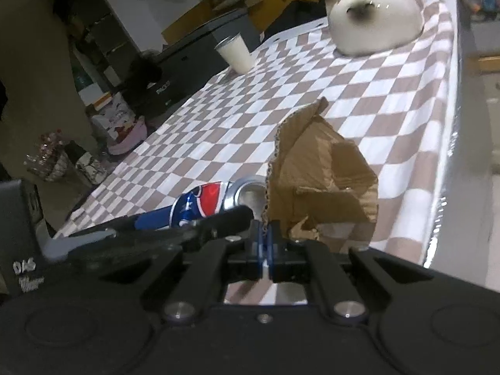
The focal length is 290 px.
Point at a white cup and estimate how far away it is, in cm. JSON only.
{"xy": [235, 52], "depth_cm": 72.1}
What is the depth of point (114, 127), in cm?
216.4
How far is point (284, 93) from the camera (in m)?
0.487
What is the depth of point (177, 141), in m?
0.601
